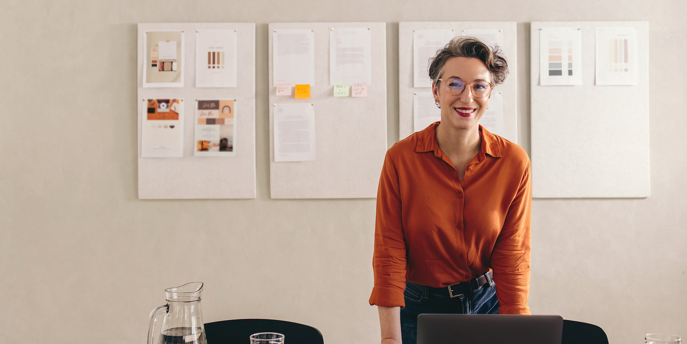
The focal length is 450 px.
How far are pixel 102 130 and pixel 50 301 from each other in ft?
3.19

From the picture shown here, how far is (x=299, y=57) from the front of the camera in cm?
241

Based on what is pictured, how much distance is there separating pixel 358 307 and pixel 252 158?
0.98m

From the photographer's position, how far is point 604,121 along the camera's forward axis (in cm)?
241

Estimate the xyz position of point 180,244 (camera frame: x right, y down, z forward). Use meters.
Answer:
(-0.88, 0.39, 2.43)

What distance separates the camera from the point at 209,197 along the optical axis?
95.0 inches

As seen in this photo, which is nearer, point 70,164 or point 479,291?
point 479,291

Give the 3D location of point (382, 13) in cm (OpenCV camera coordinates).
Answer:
(21, -86, 243)

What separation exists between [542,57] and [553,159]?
1.82 ft

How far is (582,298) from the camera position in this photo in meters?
2.41

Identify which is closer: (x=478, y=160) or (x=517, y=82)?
(x=478, y=160)

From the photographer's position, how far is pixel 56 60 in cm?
245

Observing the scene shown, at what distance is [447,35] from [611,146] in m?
1.06

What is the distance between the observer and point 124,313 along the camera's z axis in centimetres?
243

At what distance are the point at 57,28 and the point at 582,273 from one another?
3141 mm

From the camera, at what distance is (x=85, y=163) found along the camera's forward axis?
245 centimetres

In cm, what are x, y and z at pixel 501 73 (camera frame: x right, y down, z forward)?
(48, -30, 136)

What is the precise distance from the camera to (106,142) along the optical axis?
2.45m

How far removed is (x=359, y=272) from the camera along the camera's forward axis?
2.42 meters

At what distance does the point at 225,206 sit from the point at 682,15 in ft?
8.81

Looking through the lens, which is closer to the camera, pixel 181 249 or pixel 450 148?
pixel 450 148
